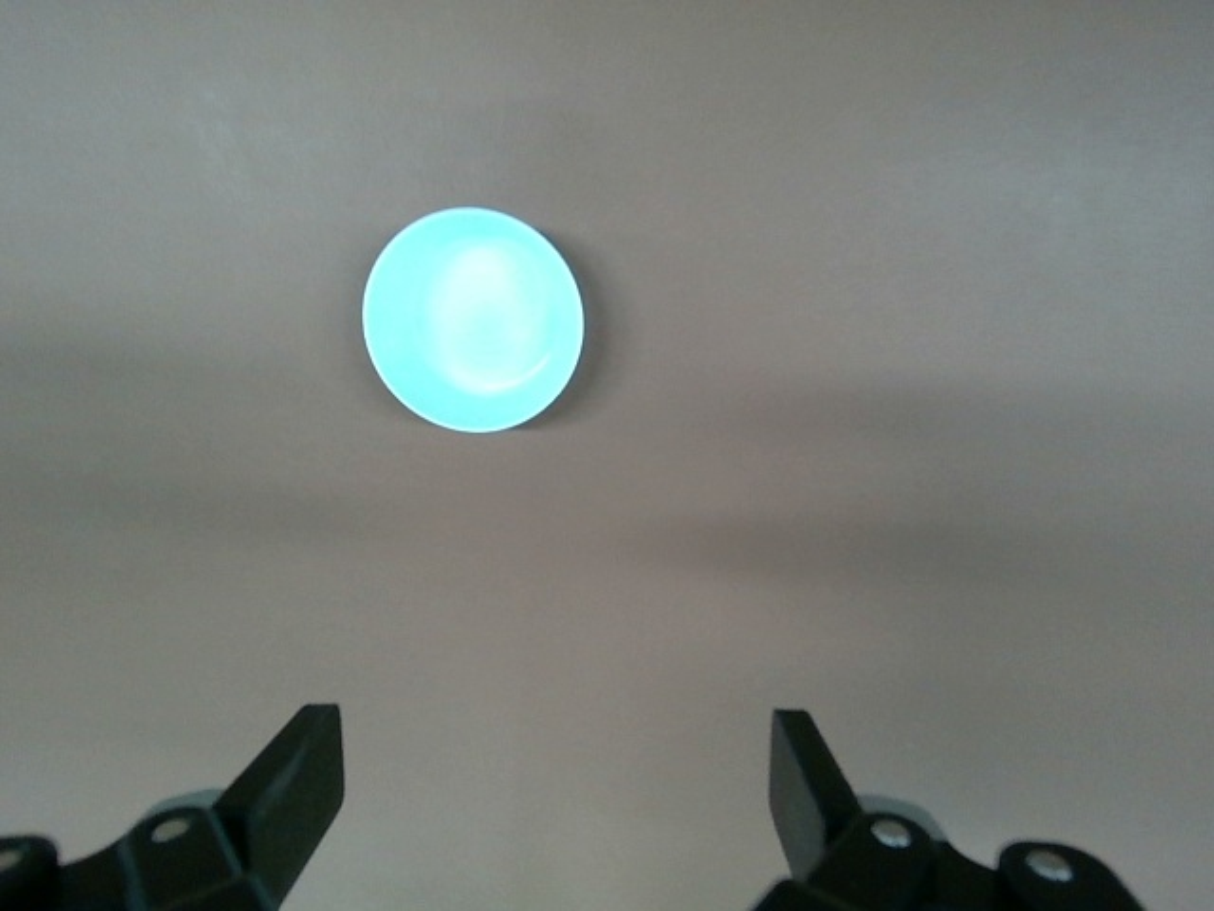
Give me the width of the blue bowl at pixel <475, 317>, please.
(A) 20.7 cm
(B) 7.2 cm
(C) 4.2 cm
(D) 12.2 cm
D

